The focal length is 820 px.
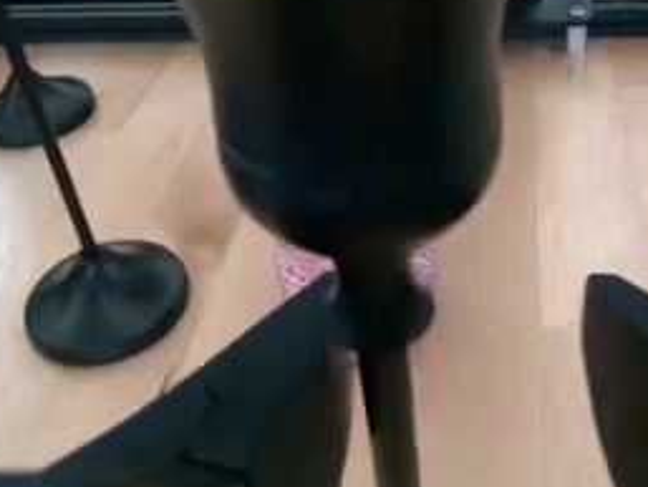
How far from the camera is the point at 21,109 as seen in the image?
49.5 cm

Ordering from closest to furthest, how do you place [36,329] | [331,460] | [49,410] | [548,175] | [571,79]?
[331,460] < [49,410] < [36,329] < [548,175] < [571,79]

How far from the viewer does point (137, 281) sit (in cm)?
35.9

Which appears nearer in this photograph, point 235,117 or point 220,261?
point 235,117

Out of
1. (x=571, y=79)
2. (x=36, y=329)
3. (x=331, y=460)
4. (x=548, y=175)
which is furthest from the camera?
(x=571, y=79)

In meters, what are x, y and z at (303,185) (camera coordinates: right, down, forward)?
(-0.002, -0.005, 0.075)

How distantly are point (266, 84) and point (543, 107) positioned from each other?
1.308ft

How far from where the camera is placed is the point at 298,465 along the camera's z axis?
75 millimetres

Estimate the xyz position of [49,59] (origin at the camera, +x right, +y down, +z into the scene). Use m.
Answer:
(-0.184, -0.126, 0.563)

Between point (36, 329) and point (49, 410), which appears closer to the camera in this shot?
point (49, 410)

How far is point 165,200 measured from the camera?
0.423 meters

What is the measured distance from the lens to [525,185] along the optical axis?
393mm

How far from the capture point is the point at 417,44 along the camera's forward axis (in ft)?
0.219

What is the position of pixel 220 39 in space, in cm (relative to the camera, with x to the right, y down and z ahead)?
(-0.9, -1.8, 7.0)

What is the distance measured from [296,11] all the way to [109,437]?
0.120 feet

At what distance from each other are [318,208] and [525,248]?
0.298 meters

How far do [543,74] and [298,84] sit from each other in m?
0.430

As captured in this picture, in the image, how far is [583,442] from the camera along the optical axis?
283 mm

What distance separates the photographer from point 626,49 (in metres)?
0.479

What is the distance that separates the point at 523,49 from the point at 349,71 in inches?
18.00

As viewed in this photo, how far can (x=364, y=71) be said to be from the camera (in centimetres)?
6.8

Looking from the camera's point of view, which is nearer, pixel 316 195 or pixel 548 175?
pixel 316 195

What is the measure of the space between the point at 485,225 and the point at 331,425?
0.975 ft
